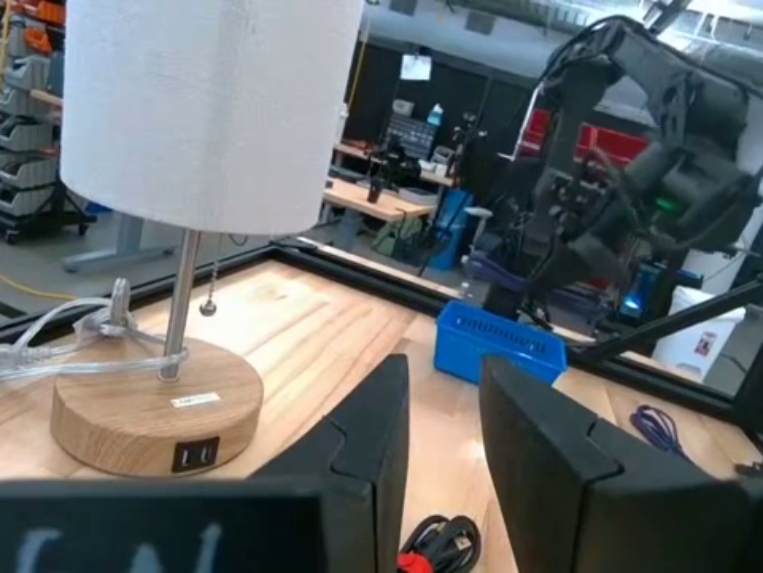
[INFO] fingertip approach distance the small label at (x=182, y=403): 0.21 meters
[INFO] Image vertical correction to aim the fingers at the small label at (x=182, y=403): down
